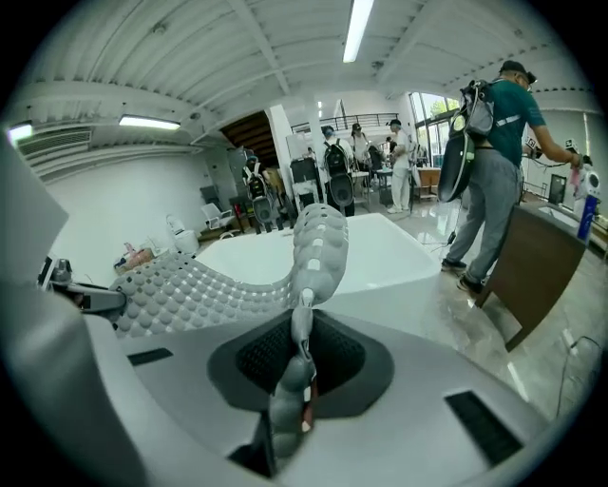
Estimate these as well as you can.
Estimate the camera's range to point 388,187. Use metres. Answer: 2.88
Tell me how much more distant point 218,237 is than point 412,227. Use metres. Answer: 1.26
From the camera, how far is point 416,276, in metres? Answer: 0.42
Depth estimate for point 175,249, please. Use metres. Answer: 2.68
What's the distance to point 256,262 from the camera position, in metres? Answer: 1.12
